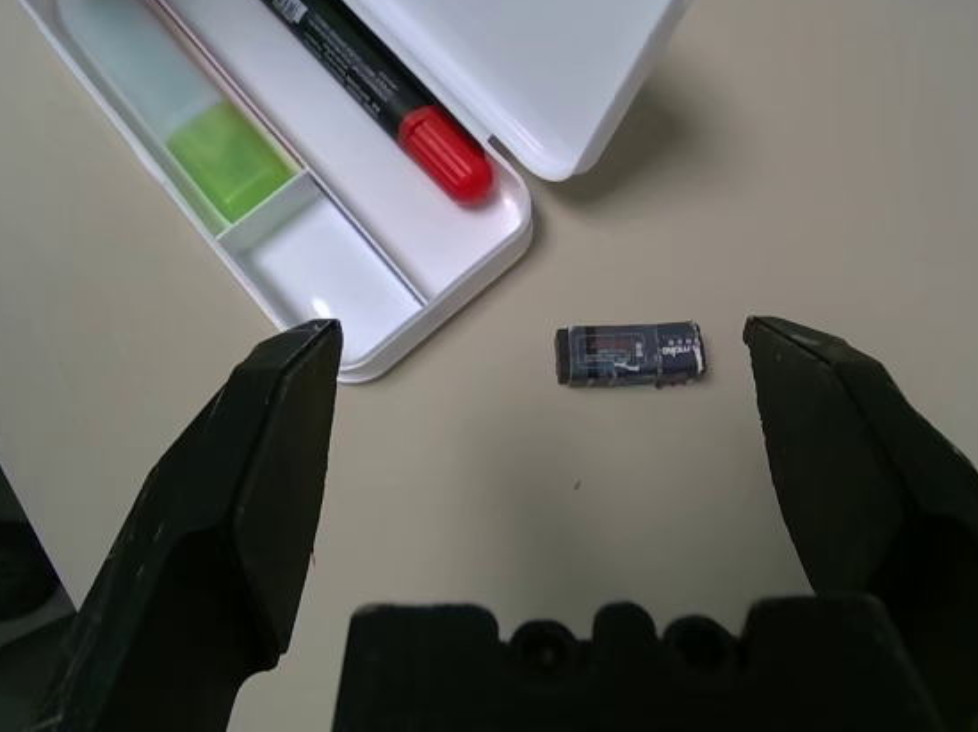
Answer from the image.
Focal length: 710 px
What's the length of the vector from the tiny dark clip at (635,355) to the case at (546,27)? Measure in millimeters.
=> 96 millimeters
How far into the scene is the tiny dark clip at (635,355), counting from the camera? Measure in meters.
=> 0.202 meters
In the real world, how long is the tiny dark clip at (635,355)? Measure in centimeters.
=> 4.2 centimeters
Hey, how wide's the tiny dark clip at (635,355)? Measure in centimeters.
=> 1.8 centimeters
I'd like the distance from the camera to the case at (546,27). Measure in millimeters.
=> 196 millimeters
